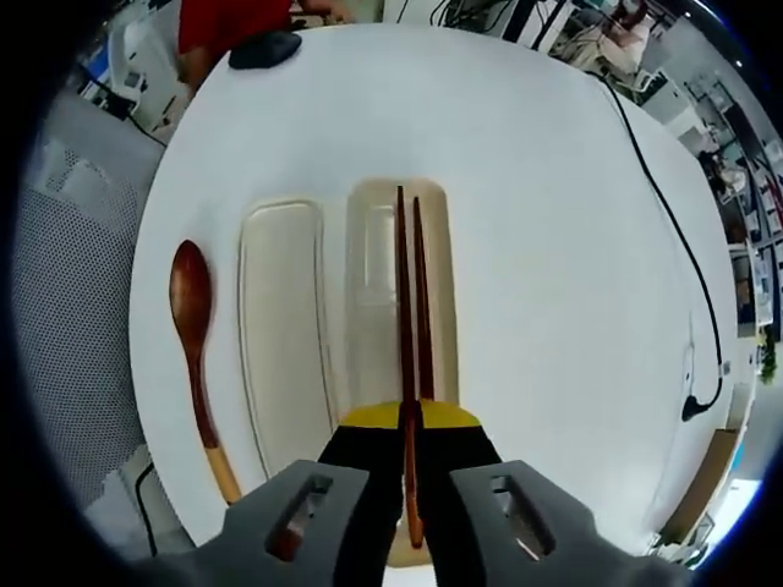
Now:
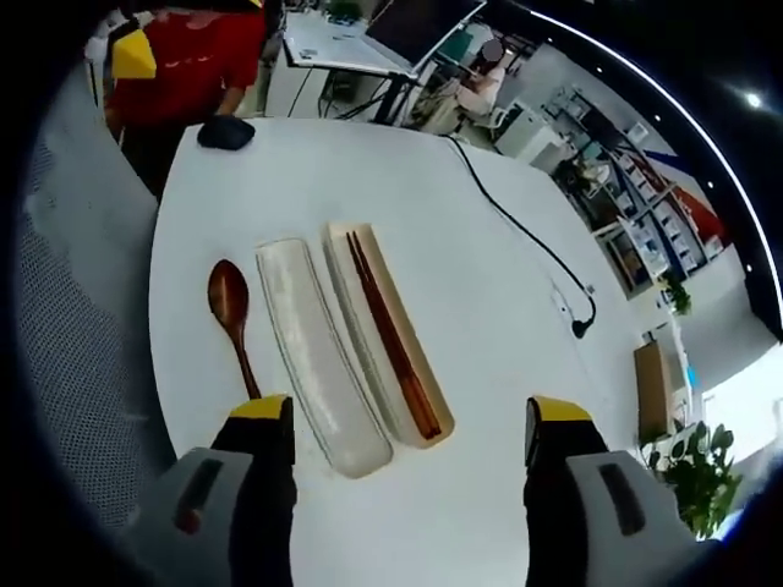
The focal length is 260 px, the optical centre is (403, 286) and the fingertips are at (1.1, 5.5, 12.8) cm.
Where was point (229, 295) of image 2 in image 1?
[191, 288]
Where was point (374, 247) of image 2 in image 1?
[442, 225]
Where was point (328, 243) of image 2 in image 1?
[359, 213]
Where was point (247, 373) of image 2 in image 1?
[200, 398]
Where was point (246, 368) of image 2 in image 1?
[197, 394]
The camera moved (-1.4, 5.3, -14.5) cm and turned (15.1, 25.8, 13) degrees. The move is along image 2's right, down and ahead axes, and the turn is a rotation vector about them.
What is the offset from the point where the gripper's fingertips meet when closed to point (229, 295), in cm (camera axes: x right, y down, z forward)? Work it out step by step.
Same point in image 1: (191, 288)
Lens distortion: too large to triangulate
Estimated depth ≈ 18.9 cm
Right of the camera ≈ -15.1 cm
Down from the camera ≈ 0.8 cm
Offset = (right, down, depth) - fingertips = (-15.1, 0.8, 18.9) - (1.1, 5.5, 12.8) = (-16.2, -4.7, 6.1) cm
Would the fingertips close on that exact spot? no
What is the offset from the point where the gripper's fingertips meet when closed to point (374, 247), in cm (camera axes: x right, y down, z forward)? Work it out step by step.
Same point in image 1: (442, 225)
Lens distortion: small
Without the rotation = (442, 225) rotated by (-15.1, -25.8, -13) degrees = (316, 301)
Parallax in x = 316 - 374 = -58 px
Pixels from centre = 316 - 403 = -87 px
Depth = (focal length × move right - pixels from centre × move ahead) / parallax = (260 × (-1.4) - (-87) × (-14.5)) / (-58) = (-364 - 1261.5) / (-58) = -1625.5 / (-58) = 28.0 cm
Right of the camera = (x - centre x) × depth / focal length = (374 - 403) × 28.0 / 260 = -3.1 cm
Down from the camera = (y - centre y) × depth / focal length = (247 - 286) × 28.0 / 260 = -4.2 cm
Offset = (right, down, depth) - fingertips = (-3.1, -4.2, 28.0) - (1.1, 5.5, 12.8) = (-4.2, -9.7, 15.2) cm
Would the fingertips close on that exact spot? no
